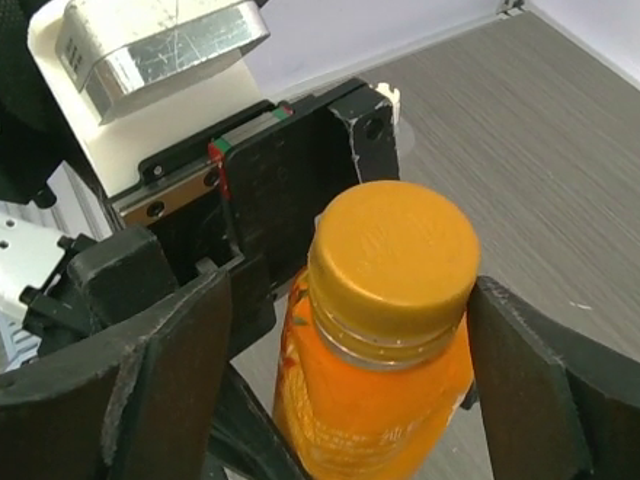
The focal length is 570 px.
the cap located at column 393, row 258 side relative to gripper (left/right) - Right.
gripper lateral delta to the bottle located at column 374, row 378 - 0.7cm right.
